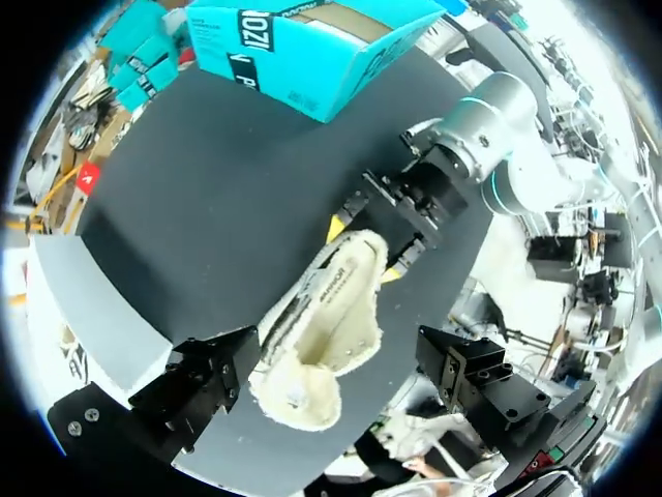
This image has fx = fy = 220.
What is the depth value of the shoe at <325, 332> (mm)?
273 mm from the camera.
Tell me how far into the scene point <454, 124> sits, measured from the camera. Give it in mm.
It's 207 mm away.
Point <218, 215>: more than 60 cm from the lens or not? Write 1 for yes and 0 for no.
0
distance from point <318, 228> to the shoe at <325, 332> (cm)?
13.9 cm
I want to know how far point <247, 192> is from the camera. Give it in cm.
I'd say 26.6 cm.
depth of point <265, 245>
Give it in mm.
The depth is 275 mm.
